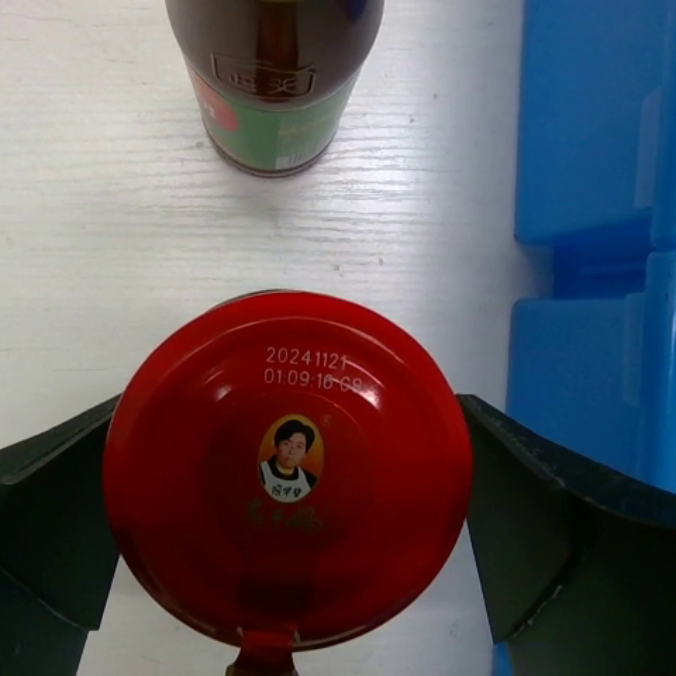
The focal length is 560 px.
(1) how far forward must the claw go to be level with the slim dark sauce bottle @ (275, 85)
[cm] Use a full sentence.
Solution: In the gripper's forward direction, the gap from the tips to the slim dark sauce bottle @ (275, 85) measures 5 cm.
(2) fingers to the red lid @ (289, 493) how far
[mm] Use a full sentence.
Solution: The red lid @ (289, 493) sits 55 mm from the gripper's fingertips.
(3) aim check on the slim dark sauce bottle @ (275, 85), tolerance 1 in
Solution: nope
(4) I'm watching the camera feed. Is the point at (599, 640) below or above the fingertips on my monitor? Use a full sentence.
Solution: The point at (599, 640) appears below the fingertips in the picture.
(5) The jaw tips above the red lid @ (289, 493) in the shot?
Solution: Yep.
